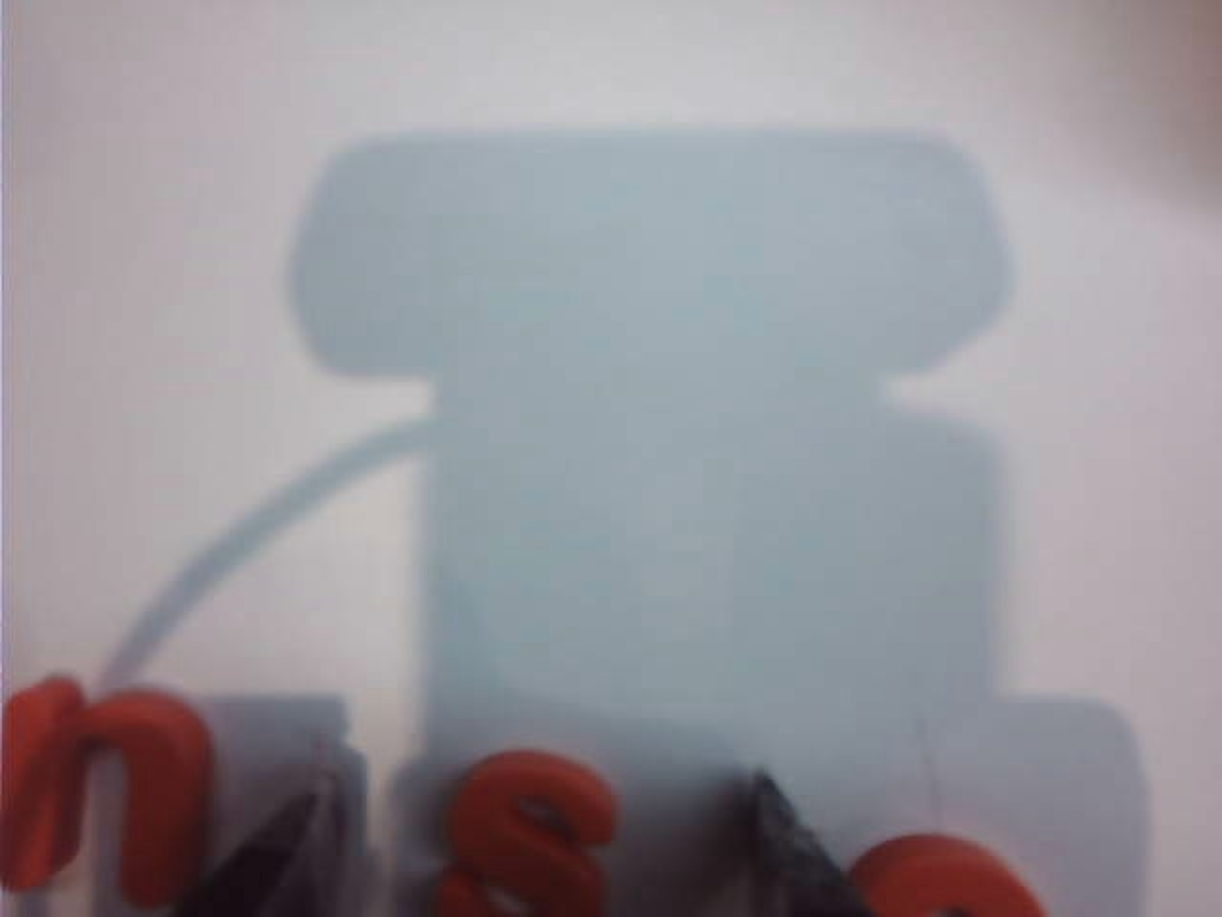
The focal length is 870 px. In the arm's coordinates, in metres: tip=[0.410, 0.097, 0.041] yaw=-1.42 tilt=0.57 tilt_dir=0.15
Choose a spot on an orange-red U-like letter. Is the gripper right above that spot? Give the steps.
Orange-red U-like letter: pixel (52, 730)
Spot straight below the gripper: (542, 789)
Error right in the image ≈ -0.056 m
Error up in the image ≈ 0.005 m
Image right, in the arm's axes = (cos(yaw), sin(yaw)) = (cos(-1.42), sin(-1.42)) = (0.150, -0.989)
Image up, in the arm's axes = (-sin(yaw), cos(yaw)) = (0.989, 0.150)
Move = error right · image right + error up · image up = -0.056 · (0.150, -0.989) + 0.005 · (0.989, 0.150) = (-0.003, 0.056) m
Target = tip + move = (0.410, 0.097) + (-0.003, 0.056) = (0.407, 0.153) m
Length of the move = √((-0.003)² + 0.056²) = 0.056 m
Lined up (within 0.02 m)? 0.056 ≥ 0.02, so no
